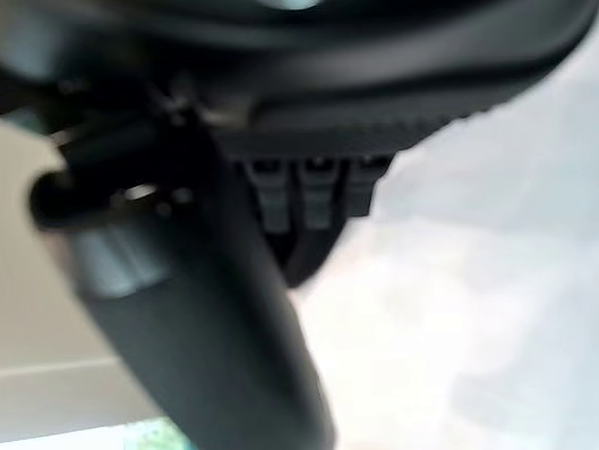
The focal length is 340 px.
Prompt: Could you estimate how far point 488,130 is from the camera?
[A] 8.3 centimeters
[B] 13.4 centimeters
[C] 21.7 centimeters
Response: B

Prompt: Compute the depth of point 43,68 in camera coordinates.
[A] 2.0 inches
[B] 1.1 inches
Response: A

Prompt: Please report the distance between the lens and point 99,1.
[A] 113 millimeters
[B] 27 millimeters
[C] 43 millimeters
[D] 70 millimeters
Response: C

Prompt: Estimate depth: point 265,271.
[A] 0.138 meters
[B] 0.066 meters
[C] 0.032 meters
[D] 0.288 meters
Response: B

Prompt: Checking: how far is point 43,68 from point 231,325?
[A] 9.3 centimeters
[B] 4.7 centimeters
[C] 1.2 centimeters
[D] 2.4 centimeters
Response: B

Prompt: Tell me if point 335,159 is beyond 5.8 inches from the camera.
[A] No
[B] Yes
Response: A

